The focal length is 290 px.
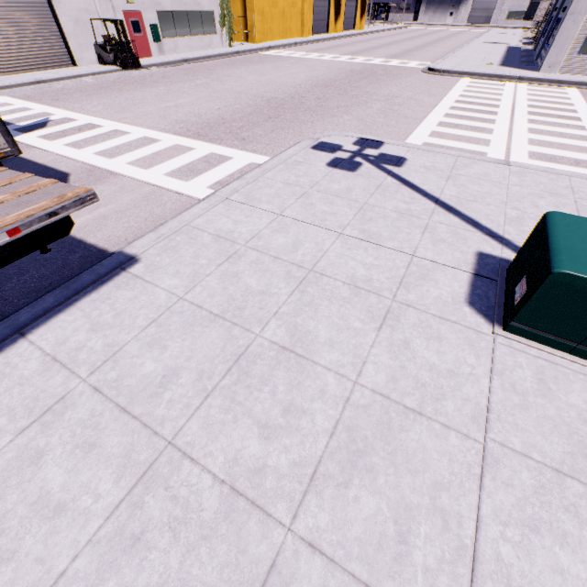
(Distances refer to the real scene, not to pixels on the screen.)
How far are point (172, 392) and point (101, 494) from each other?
942mm

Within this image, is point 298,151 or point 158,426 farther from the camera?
point 298,151

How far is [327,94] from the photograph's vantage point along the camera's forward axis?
14.2 meters

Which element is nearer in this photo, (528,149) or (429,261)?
(429,261)

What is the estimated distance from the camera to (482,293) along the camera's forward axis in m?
4.11

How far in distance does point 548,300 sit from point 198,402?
3.78 metres

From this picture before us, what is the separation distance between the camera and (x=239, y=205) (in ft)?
19.0

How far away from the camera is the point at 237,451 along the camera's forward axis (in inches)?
103

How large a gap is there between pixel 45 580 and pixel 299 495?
183cm

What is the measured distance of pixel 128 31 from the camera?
63.2 feet

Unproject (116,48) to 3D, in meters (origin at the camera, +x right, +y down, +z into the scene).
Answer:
(-10.28, -14.21, 17.00)

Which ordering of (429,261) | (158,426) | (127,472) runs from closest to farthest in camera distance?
(127,472), (158,426), (429,261)

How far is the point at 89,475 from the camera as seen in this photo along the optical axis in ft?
8.11

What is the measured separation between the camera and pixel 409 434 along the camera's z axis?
2.74 m

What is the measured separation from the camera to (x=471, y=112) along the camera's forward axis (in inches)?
479

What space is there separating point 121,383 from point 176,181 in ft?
18.3

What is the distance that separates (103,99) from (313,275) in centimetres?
1480

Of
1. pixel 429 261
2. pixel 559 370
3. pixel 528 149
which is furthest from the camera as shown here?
pixel 528 149

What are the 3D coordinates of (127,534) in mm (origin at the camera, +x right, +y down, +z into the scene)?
(-1243, 1807, 2203)

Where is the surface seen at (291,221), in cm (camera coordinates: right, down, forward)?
(-4, -133, 541)

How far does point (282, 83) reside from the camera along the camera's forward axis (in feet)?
52.5

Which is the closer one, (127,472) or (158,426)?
(127,472)

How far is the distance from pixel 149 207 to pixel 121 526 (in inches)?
223
